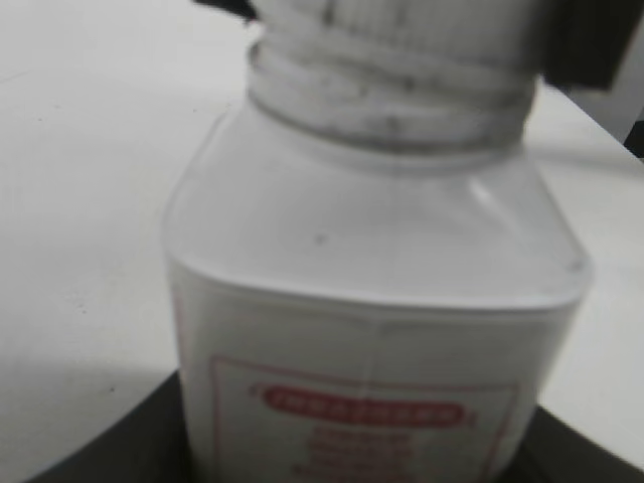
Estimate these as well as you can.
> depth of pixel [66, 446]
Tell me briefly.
The camera is 4.6 in from pixel [66, 446].
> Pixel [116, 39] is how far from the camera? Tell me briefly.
Maybe 15.3 in.
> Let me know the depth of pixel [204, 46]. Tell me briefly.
Depth: 16.2 in.
